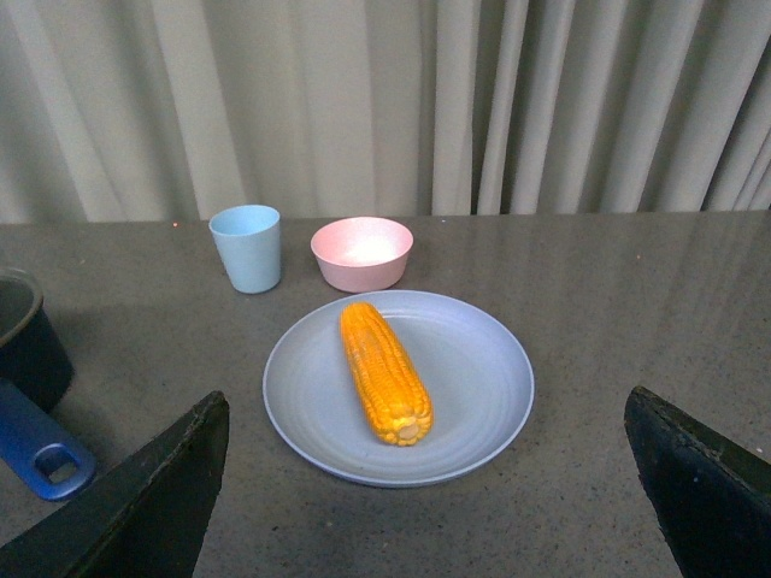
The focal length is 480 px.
If the end effector travels 0.3 m straight along where it's pointed, does it stop short of the corn?
No
